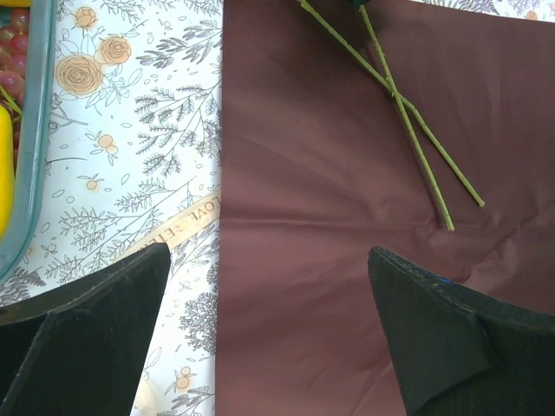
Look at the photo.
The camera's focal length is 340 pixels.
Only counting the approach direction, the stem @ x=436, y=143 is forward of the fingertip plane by 23.0 cm.
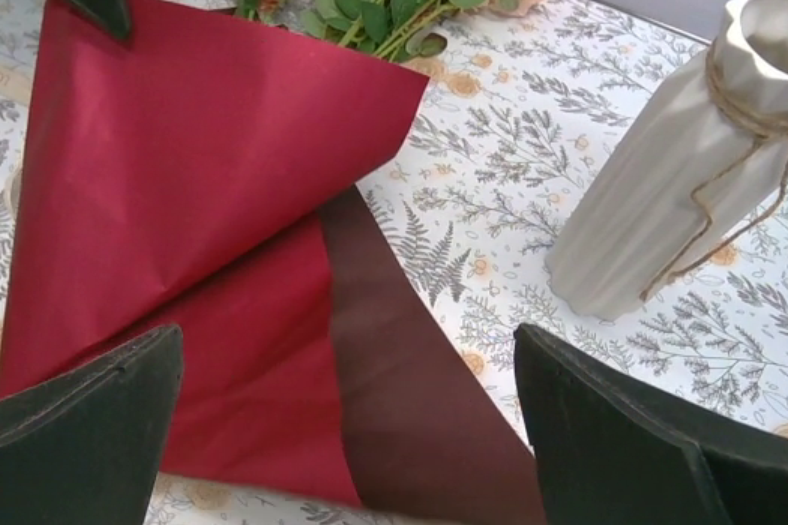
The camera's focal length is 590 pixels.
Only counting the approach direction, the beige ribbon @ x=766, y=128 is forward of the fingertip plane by 13.4 cm.
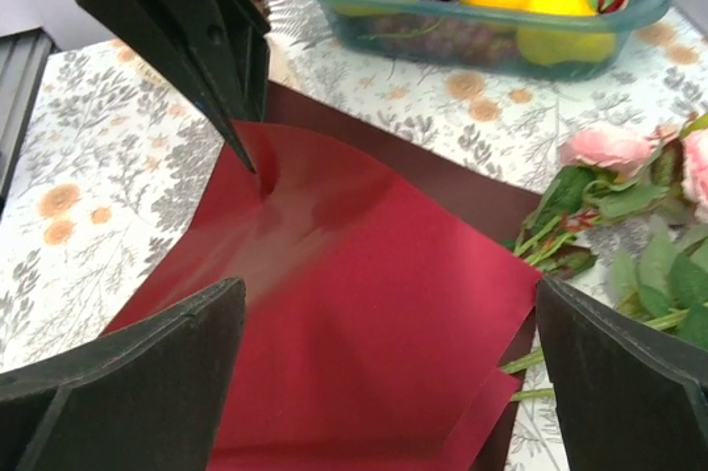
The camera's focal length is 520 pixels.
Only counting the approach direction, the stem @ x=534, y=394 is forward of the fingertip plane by 4.6 cm.
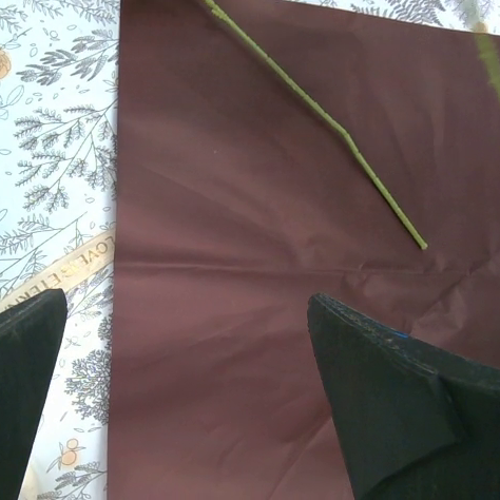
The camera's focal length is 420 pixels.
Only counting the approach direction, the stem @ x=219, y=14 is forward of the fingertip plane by 32.3 cm.
